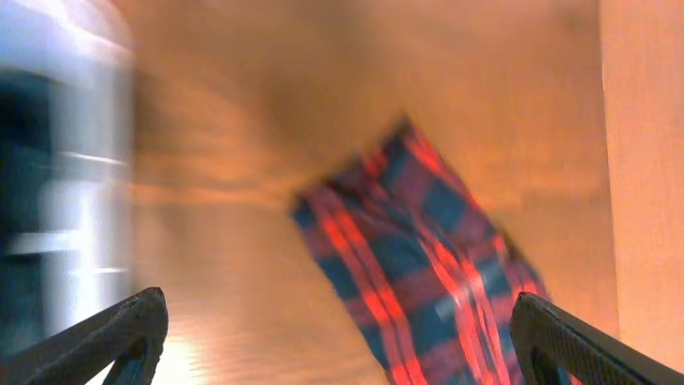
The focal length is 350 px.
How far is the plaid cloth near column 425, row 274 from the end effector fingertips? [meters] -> roughly 0.292 m
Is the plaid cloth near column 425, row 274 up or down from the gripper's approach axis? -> down
